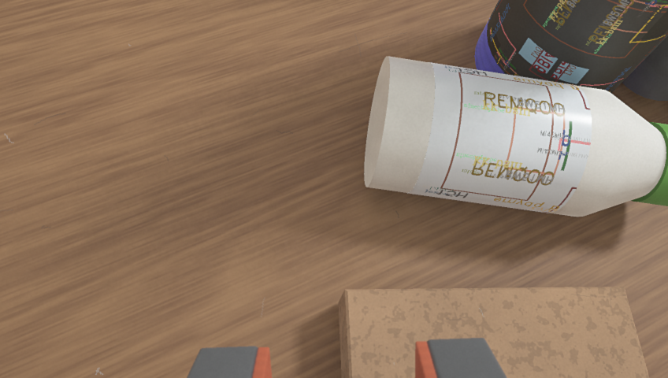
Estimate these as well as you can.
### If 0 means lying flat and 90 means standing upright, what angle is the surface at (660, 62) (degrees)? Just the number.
90

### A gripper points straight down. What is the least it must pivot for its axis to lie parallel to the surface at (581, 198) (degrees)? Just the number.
17

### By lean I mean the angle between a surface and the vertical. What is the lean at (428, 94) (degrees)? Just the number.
84

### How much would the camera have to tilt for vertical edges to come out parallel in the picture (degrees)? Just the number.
64

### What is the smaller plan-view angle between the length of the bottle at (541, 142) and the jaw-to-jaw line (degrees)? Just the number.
8

